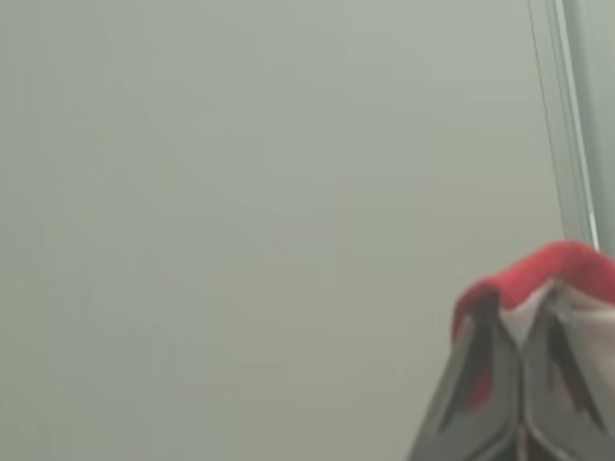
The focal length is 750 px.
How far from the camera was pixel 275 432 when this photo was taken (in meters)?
0.569

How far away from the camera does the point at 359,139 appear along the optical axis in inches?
23.37

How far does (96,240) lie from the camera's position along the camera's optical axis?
0.565 m

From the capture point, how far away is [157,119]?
0.574 metres

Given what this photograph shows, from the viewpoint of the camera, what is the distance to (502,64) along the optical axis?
0.610 meters

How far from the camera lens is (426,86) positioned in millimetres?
602

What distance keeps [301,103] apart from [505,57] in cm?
17.4

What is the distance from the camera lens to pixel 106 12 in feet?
1.875

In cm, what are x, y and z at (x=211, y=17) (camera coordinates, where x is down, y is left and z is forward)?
(-15.2, 6.4, 58.1)

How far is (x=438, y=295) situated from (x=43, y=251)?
274mm

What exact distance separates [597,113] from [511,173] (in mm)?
101

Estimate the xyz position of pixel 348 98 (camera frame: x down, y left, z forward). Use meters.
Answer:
(-0.102, -0.033, 0.592)

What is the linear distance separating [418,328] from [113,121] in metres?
0.261

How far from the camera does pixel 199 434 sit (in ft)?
1.844

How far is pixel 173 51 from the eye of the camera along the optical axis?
0.577 metres

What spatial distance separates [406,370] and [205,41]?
11.14 inches

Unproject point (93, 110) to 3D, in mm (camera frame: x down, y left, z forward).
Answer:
(-81, 138, 569)
